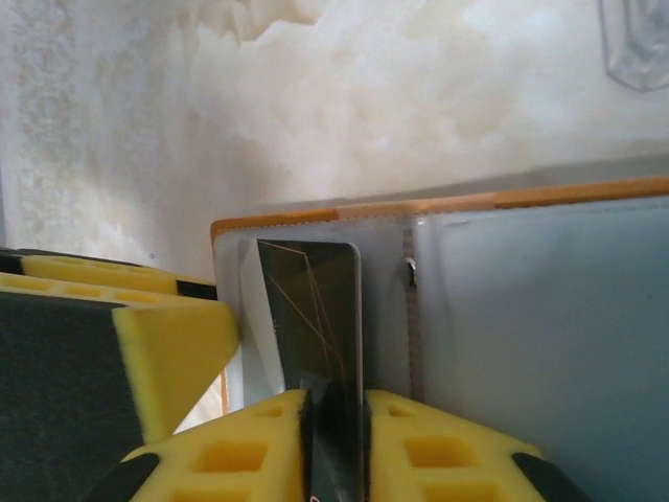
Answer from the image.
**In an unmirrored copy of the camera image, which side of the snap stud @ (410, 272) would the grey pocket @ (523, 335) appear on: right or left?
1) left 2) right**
2) right

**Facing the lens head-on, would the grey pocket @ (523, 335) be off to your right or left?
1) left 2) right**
1) left

